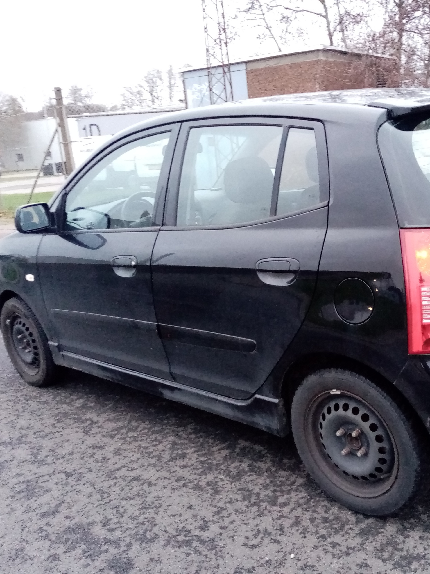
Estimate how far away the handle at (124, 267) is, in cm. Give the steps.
Edge pixels: (111, 263), (136, 263)
True size ≈ 11.6 cm
Size in the image = 136 − 111 = 25 px
Focal length ≈ 570 px
Depth = focal length × true size / size in the image = 570 × 11.6 / 25 = 264.5 cm
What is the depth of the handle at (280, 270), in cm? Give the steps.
Edge pixels: (255, 268), (299, 268)
True size ≈ 15.1 cm
Size in the image = 299 − 255 = 44 px
Depth = focal length × true size / size in the image = 570 × 15.1 / 44 = 195.6 cm
